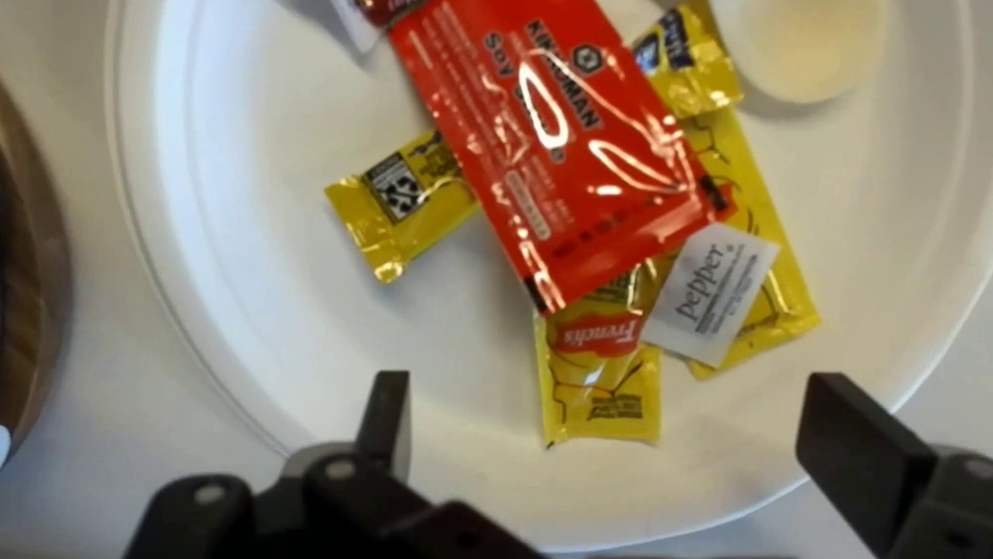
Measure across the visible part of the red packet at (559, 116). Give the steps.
True size ≈ 4.6 cm
Edges: (465, 174), (639, 68)
Size in pixels = √((639 − 465)² + (174 − 68)²) = 204 px
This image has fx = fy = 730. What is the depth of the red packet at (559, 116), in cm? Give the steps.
Distance = focal length × true size / size in pixels = 730 × 4.6 / 204 = 16.5 cm
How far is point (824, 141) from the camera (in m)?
0.190
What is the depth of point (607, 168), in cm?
16.5
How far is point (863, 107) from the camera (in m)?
0.187
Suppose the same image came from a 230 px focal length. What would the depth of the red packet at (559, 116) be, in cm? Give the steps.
Distance = focal length × true size / size in pixels = 230 × 4.6 / 204 = 5.2 cm
